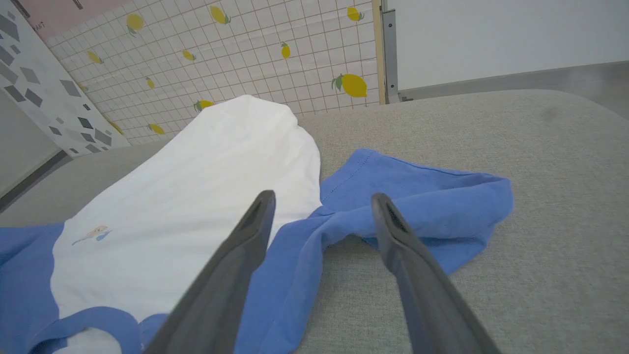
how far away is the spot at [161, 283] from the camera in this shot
Approx. 21.6 cm
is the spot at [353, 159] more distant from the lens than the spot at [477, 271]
Yes
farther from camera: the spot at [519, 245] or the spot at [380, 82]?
The spot at [380, 82]
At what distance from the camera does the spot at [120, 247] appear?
Approx. 25.9 cm
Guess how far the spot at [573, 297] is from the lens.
Approx. 14.2 cm
